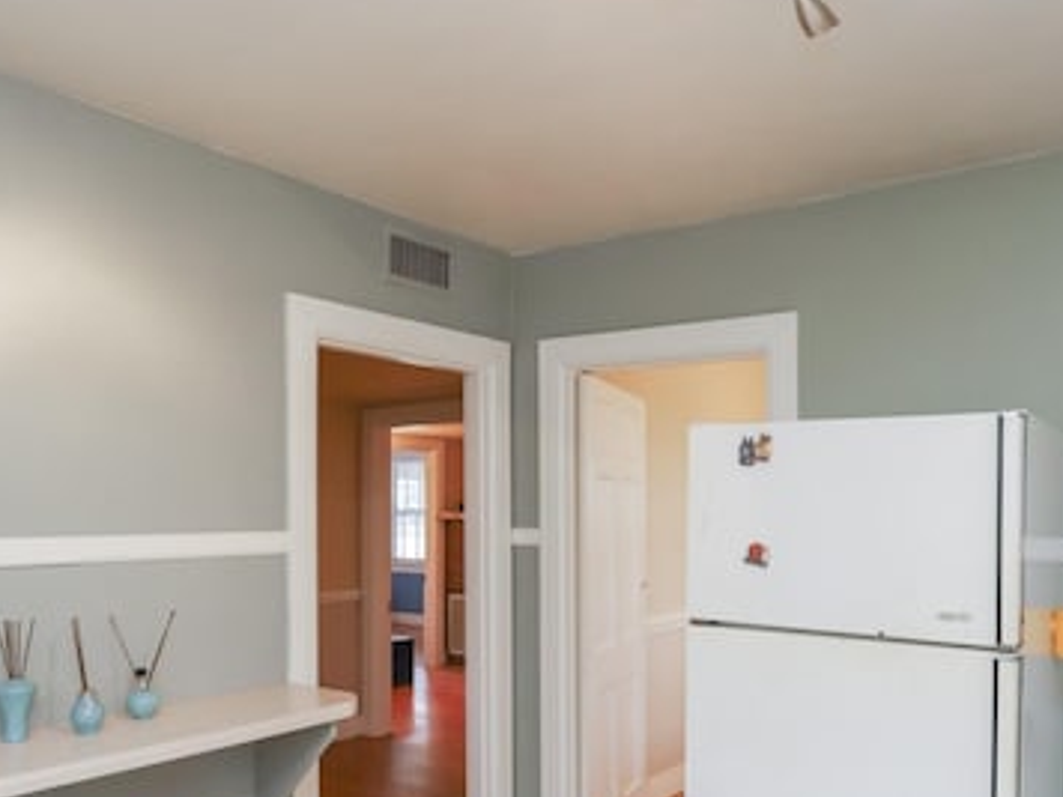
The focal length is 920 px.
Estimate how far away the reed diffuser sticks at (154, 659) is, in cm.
236.9
